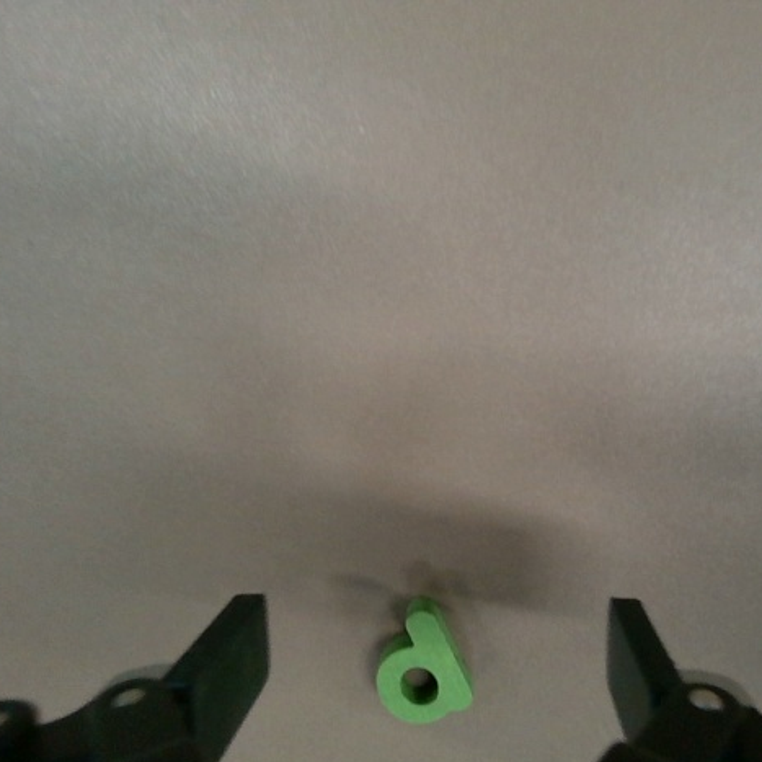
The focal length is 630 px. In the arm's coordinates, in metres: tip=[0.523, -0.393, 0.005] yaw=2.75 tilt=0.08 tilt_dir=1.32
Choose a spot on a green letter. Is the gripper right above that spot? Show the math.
Green letter: at (421, 669)
Spot straight below the gripper: (438, 627)
Offset right in the image: about -0.005 m
Offset up in the image: about -0.017 m
Image right, in the arm's axes = (cos(yaw), sin(yaw)) = (cos(2.75), sin(2.75)) = (-0.924, 0.382)
Image up, in the arm's axes = (-sin(yaw), cos(yaw)) = (-0.382, -0.924)
Move = offset right * image right + offset up * image up = -0.005 * (-0.924, 0.382) + (-0.017) * (-0.382, -0.924) = (0.011, 0.014) m
New position = tip + move = (0.523, -0.393) + (0.011, 0.014) = (0.534, -0.379) m
Length of the move = sqrt(0.011^2 + 0.014^2) = 0.018 m
Lined up (within 0.02 m)? 0.018 < 0.02, so yes
